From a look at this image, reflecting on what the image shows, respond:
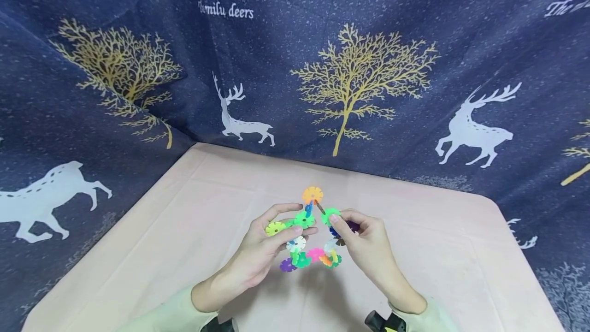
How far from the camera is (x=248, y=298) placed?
0.43 m

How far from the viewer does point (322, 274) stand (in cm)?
47.2

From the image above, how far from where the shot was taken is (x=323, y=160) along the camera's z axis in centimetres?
67.5

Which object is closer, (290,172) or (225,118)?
(225,118)

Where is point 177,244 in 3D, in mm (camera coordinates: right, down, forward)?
(-273, 198, 496)

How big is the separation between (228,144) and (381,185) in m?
0.52

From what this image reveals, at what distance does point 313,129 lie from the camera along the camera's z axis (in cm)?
61.4

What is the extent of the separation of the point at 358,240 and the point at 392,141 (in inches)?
14.05

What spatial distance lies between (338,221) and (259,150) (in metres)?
0.46

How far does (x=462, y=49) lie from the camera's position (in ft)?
1.30

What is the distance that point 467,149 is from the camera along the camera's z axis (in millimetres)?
570

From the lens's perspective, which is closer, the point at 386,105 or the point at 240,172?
the point at 386,105

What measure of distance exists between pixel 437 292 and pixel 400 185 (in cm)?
31.9

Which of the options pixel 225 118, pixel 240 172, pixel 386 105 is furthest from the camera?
pixel 240 172

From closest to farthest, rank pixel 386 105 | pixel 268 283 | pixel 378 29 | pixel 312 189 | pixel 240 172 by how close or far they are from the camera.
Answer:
pixel 312 189, pixel 378 29, pixel 268 283, pixel 386 105, pixel 240 172

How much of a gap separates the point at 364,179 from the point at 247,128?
40.4 cm

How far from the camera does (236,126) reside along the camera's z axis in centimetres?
59.1

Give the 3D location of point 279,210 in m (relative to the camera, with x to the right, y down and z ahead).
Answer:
(-0.027, 0.079, 0.347)

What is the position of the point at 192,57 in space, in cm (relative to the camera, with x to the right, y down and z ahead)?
(-25.9, -30.2, 53.7)

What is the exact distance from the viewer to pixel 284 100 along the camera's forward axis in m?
0.51

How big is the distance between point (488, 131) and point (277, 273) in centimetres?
61.9

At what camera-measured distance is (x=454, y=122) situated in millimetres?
534

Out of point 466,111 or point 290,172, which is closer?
point 466,111
